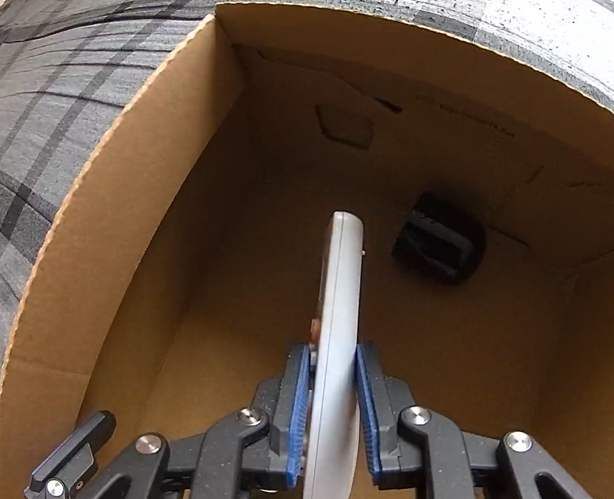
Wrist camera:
How far apart are the spot at pixel (187, 447) and the spot at pixel (510, 386) in real space, point to point? (Unit: millimetres) Number only. -> 162
Depth-wise, the spot at pixel (182, 225) or the spot at pixel (290, 331): which comes first? -> spot at pixel (182, 225)
I wonder if the spot at pixel (510, 386) is further away from the camera than the spot at pixel (155, 205). -> yes
More than 46 millimeters between the camera and the spot at pixel (187, 447)? -> yes
